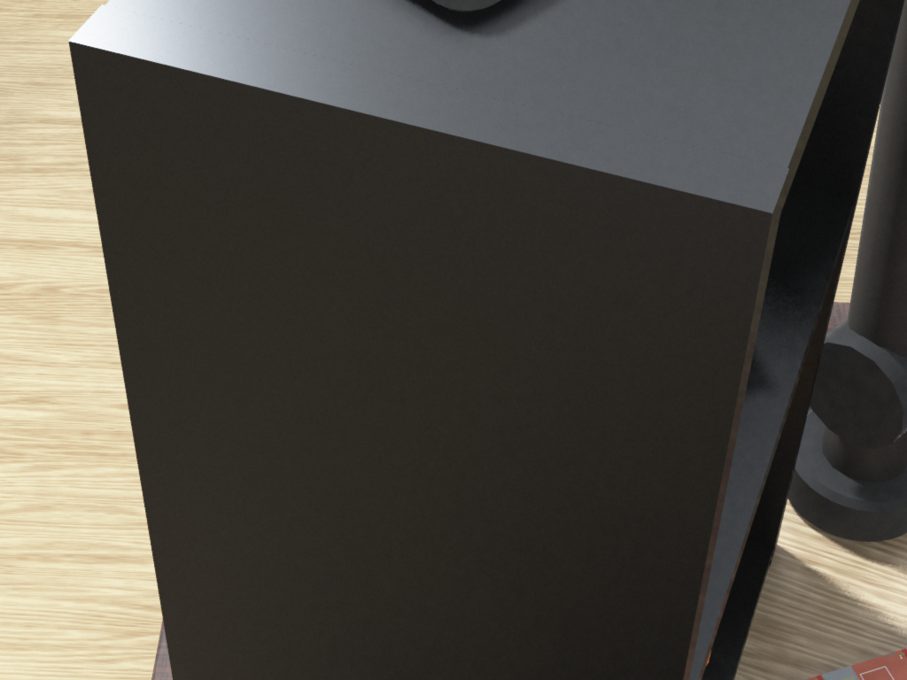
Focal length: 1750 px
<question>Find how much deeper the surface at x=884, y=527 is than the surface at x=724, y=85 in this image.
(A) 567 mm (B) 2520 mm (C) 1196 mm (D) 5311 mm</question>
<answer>(A) 567 mm</answer>
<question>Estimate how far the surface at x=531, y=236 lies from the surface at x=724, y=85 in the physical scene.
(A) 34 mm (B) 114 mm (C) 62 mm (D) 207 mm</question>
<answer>(C) 62 mm</answer>
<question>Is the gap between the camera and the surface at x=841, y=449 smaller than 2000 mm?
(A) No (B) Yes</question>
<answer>(B) Yes</answer>
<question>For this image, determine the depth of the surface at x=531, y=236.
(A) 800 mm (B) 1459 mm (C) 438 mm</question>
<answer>(C) 438 mm</answer>
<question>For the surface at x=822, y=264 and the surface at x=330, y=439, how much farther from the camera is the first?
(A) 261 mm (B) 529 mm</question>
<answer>(A) 261 mm</answer>
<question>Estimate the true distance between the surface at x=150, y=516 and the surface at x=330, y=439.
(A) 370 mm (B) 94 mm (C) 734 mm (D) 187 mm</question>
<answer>(B) 94 mm</answer>
